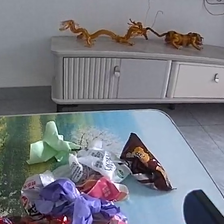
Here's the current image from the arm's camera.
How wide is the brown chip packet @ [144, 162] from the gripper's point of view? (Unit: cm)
4.2 centimetres.
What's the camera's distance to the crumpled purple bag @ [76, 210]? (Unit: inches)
9.4 inches.
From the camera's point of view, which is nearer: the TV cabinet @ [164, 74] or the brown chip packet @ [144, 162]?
The brown chip packet.
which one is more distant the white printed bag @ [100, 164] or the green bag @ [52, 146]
The green bag.
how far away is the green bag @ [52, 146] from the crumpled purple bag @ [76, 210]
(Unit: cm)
16.8 centimetres.
